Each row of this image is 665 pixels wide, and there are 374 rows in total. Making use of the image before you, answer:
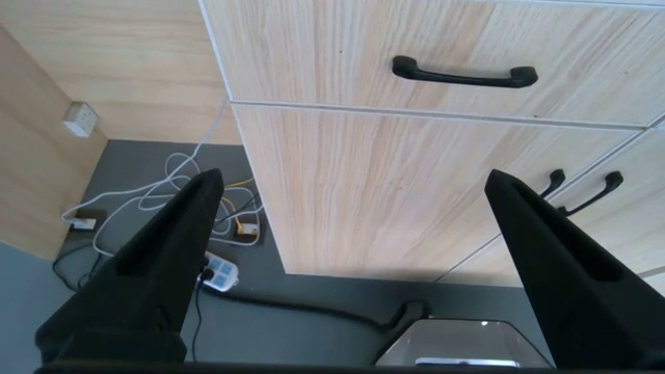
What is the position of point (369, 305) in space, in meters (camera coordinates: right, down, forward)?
(0.101, 0.324, 1.009)

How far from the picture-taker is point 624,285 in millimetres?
83

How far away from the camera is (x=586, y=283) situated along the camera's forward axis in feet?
0.28

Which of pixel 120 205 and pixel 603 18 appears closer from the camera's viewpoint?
pixel 603 18

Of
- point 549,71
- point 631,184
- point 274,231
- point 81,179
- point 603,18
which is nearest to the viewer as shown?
point 603,18

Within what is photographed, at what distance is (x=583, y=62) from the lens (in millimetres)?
309

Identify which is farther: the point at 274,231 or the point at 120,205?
the point at 120,205

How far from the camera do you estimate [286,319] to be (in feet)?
3.22

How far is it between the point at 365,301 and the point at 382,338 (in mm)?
107

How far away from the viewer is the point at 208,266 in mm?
1011

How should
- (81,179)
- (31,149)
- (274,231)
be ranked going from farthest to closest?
(81,179), (31,149), (274,231)

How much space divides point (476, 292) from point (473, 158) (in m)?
0.73

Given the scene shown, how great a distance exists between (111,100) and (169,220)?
1.15 meters

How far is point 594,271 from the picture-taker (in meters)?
0.09

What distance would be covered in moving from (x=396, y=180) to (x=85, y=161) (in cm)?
105.6

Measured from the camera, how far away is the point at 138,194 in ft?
3.60

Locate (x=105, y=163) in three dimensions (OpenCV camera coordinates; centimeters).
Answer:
(-74.8, -9.7, 113.9)

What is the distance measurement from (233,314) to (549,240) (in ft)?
3.28

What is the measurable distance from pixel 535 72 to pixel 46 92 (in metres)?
1.17

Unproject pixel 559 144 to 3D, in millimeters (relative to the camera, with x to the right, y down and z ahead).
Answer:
(265, -57, 414)

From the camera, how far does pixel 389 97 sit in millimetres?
355

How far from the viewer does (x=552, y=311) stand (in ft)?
0.32

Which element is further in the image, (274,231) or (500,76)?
(274,231)
